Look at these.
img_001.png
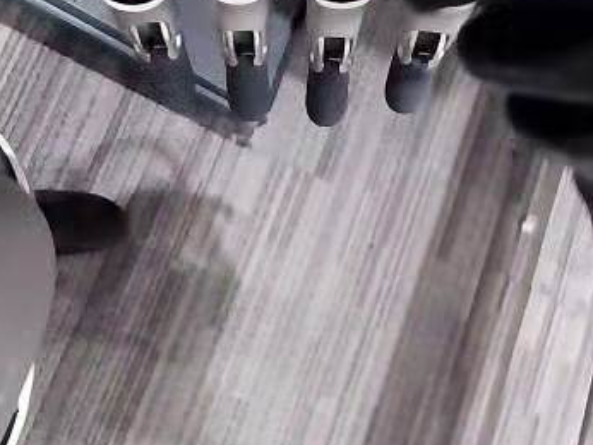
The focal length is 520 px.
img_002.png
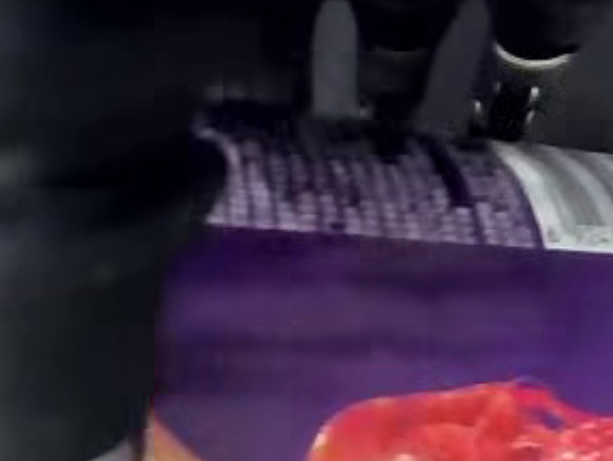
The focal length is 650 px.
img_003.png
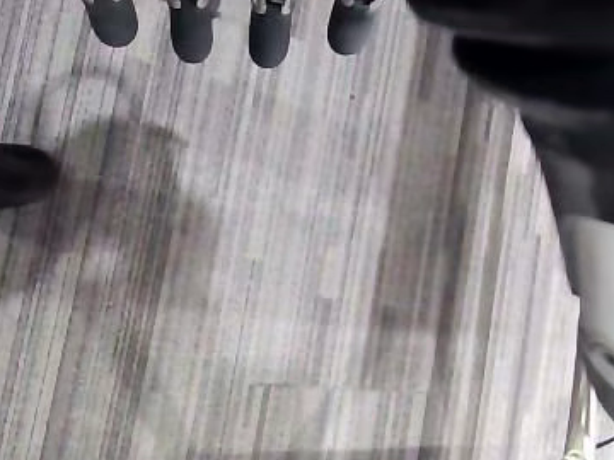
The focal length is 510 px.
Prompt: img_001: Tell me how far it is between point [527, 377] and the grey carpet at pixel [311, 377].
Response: 14.8 inches

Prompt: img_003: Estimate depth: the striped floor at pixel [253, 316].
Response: 26.4 inches

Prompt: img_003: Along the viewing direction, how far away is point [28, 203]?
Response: 20.9 inches

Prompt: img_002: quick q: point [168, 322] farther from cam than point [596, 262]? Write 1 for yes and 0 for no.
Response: 0

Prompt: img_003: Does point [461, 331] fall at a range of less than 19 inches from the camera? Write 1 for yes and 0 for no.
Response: 0

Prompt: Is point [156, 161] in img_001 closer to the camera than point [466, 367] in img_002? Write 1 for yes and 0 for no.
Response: 0

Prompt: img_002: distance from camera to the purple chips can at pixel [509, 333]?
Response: 3.4 inches

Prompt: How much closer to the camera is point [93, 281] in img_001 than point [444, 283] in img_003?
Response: 9.4 inches

